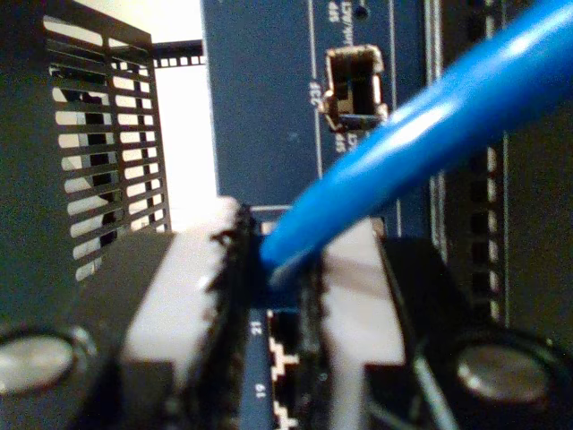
How wide does the SFP port measure? Measure in mm.

~11 millimetres.

